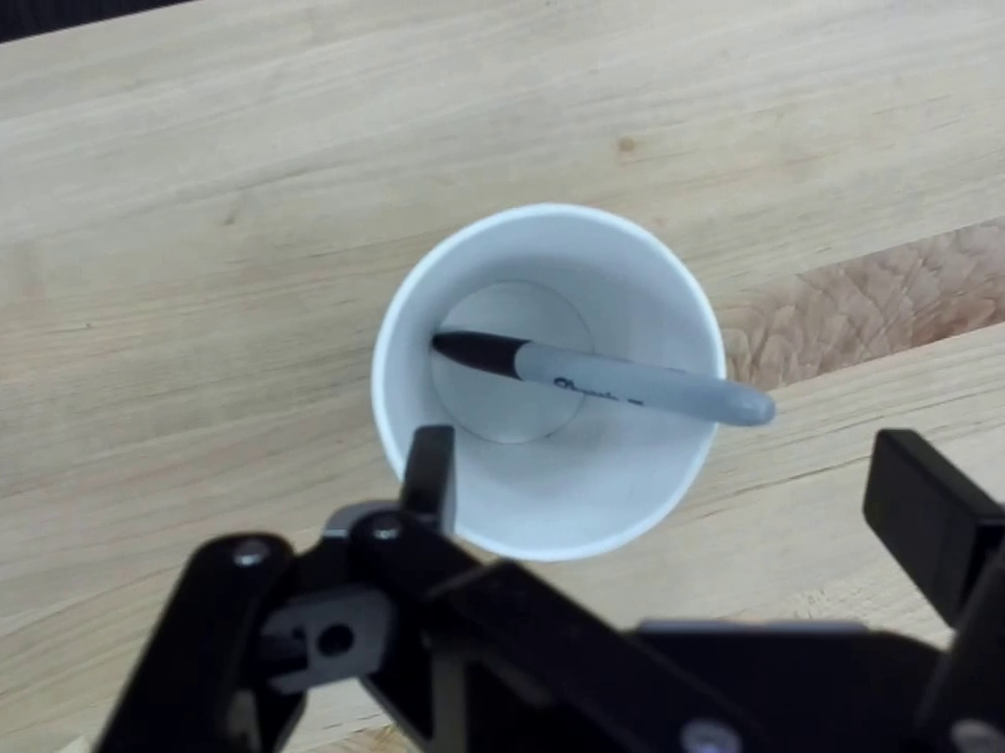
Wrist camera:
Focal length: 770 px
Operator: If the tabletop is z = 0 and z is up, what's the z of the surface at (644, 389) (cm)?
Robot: 10.1 cm
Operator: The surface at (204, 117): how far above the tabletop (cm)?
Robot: 0.0 cm
